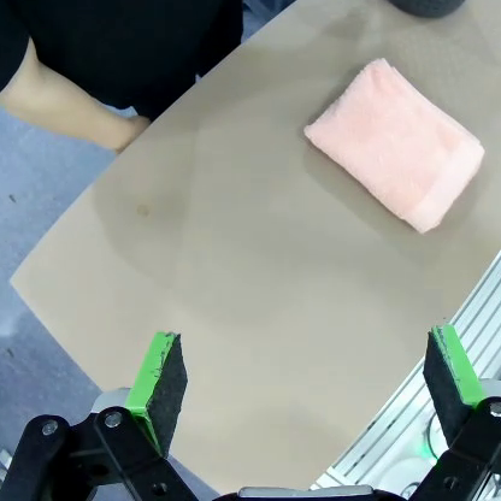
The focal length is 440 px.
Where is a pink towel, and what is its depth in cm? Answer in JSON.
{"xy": [408, 152], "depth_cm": 68.4}
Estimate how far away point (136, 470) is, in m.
0.081
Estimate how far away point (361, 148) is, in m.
0.682
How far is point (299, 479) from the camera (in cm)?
61.1
